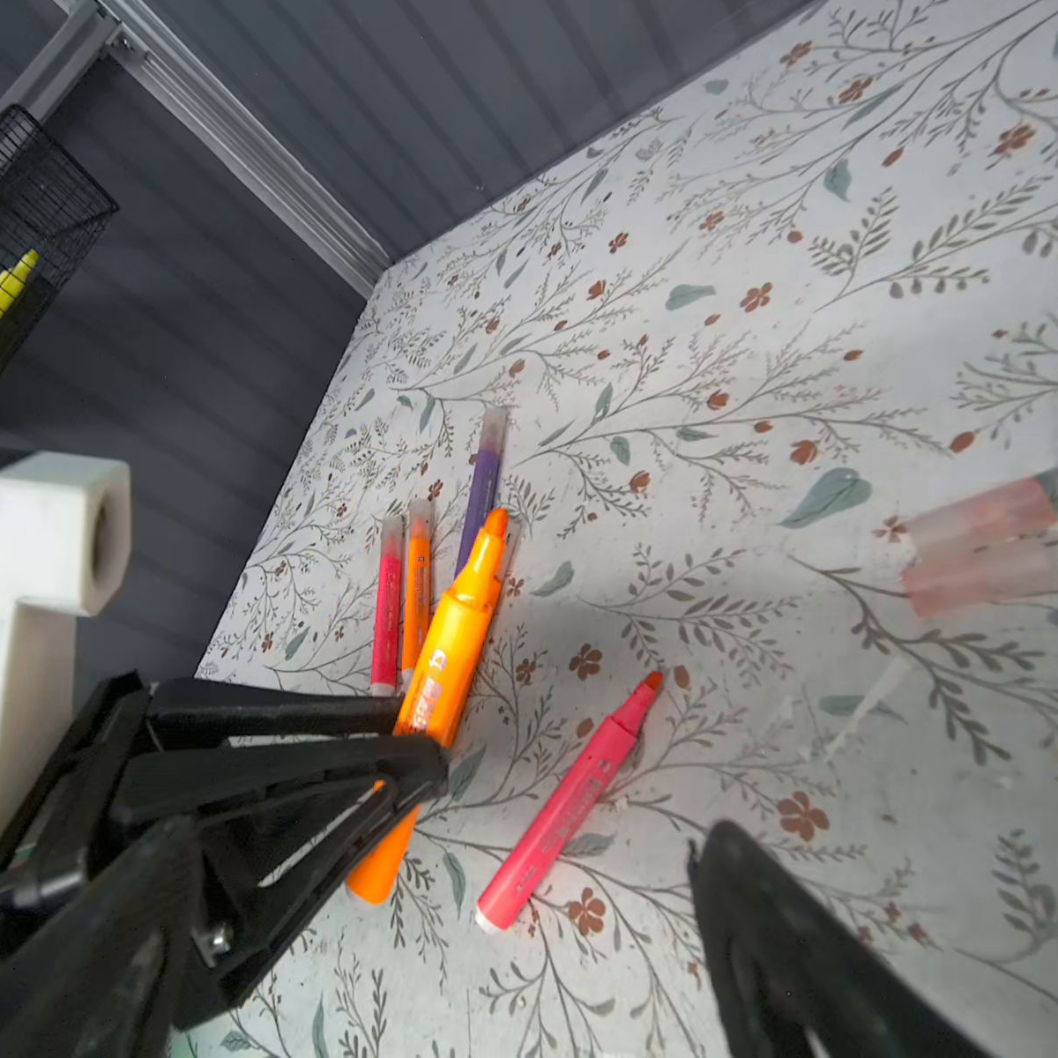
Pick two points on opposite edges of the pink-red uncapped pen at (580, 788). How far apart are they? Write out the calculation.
Actual span ~ 12.3 cm
Endpoints: (484, 929), (660, 672)
Span in the image = sqrt((660 - 484)**2 + (929 - 672)**2) = 311 px
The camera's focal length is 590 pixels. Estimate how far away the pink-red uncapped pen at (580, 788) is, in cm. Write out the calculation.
Distance = focal length * actual span / span in the image = 590 * 12.3 / 311 = 23.3 cm
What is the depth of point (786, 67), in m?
0.379
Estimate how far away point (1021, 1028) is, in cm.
14.6
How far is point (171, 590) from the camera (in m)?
0.634
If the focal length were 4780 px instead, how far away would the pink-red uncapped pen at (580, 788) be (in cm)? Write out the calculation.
Distance = focal length * actual span / span in the image = 4780 * 12.3 / 311 = 189.0 cm
